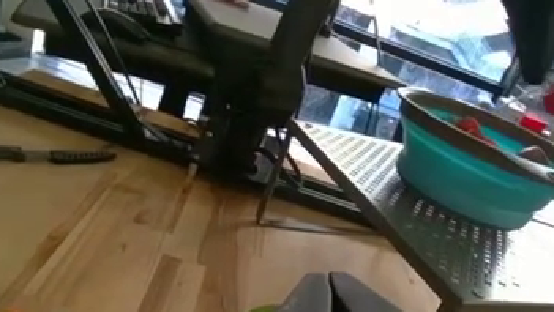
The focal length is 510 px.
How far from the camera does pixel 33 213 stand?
1.607 ft

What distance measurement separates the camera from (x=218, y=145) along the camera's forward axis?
71.9 centimetres

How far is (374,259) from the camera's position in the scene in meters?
0.653

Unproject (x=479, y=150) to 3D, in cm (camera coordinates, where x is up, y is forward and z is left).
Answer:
(0.4, 41.8, -16.6)

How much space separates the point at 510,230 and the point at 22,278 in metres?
0.434

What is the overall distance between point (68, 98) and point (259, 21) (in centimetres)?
58.5

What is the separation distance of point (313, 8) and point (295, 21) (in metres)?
0.025

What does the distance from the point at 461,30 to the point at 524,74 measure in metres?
3.129

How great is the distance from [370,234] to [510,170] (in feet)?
1.079

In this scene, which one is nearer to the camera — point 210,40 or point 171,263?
point 171,263

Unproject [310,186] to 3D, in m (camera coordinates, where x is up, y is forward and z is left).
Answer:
(-0.046, 0.749, -0.049)

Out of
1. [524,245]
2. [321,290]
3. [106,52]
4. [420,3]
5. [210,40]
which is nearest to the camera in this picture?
[321,290]

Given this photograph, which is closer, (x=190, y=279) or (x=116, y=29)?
(x=190, y=279)

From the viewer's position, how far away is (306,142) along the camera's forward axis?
544mm

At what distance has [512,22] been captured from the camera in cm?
39.4

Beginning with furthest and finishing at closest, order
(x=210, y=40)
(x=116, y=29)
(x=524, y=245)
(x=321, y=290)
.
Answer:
(x=210, y=40), (x=116, y=29), (x=524, y=245), (x=321, y=290)

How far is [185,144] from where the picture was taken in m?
0.720

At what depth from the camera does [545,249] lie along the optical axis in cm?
47.6

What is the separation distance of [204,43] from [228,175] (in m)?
0.451

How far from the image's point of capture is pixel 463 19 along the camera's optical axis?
3.267 metres

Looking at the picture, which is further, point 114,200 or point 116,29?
point 116,29

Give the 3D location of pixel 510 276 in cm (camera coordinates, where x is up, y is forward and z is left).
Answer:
(-9.5, 39.0, -18.3)

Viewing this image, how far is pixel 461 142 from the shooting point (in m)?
0.424
